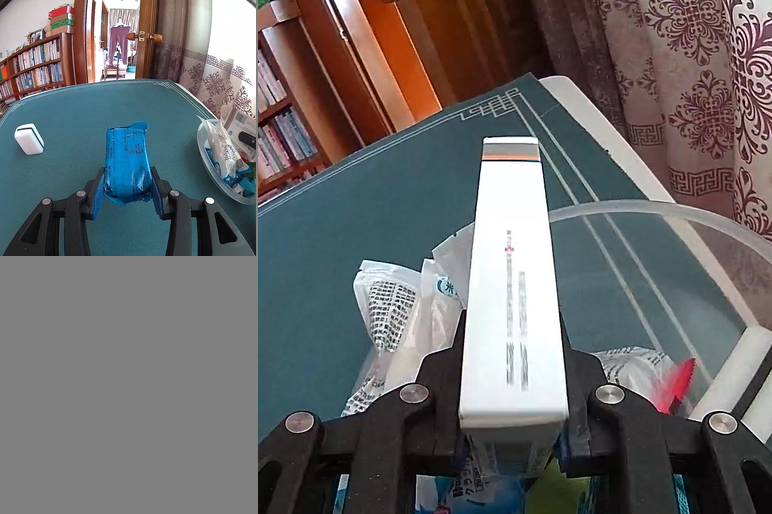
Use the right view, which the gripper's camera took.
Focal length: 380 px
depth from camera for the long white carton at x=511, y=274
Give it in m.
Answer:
0.093 metres.
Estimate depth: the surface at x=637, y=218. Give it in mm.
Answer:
The camera is 199 millimetres from the surface at x=637, y=218.
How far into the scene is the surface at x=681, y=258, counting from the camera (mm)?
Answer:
200 millimetres, roughly.
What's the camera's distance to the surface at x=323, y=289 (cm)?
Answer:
It's about 30.9 centimetres away.
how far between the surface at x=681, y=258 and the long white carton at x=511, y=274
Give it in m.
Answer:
My estimate is 0.144 metres.
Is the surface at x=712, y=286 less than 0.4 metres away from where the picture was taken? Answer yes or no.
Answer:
yes
